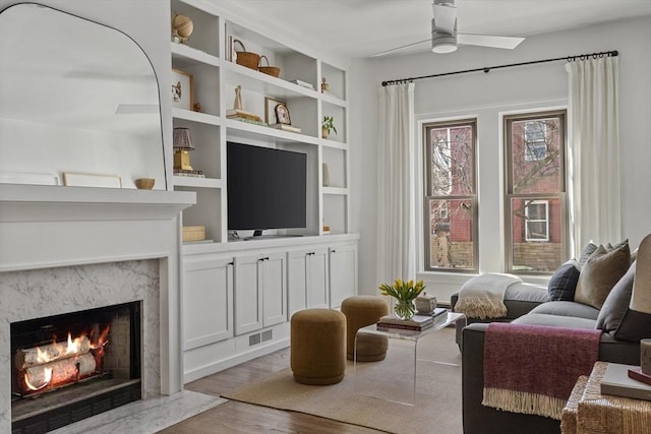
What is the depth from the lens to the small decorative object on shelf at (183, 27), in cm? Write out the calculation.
Opposite edges: (182, 14), (182, 43)
Physical size across the line of sight ≈ 20.7 cm
Size in the image = 43 − 14 = 29 px
Focal length ≈ 560 px
Depth = focal length × physical size / size in the image = 560 × 20.7 / 29 = 399.7 cm
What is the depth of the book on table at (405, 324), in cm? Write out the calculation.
Opposite edges: (378, 320), (433, 324)
Physical size across the line of sight ≈ 35.5 cm
Size in the image = √((433 − 378)² + (324 − 320)²) = 55 px
Depth = focal length × physical size / size in the image = 560 × 35.5 / 55 = 361.5 cm
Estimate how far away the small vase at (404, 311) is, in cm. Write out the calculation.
Opposite edges: (393, 310), (415, 310)
Physical size across the line of sight ≈ 14.6 cm
Size in the image = 415 − 393 = 22 px
Depth = focal length × physical size / size in the image = 560 × 14.6 / 22 = 371.6 cm
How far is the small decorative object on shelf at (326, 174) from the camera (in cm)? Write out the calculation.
Opposite edges: (325, 162), (326, 186)
Physical size across the line of sight ≈ 25.5 cm
Size in the image = √((326 − 325)² + (186 − 162)²) = 24 px
Depth = focal length × physical size / size in the image = 560 × 25.5 / 24 = 595.0 cm
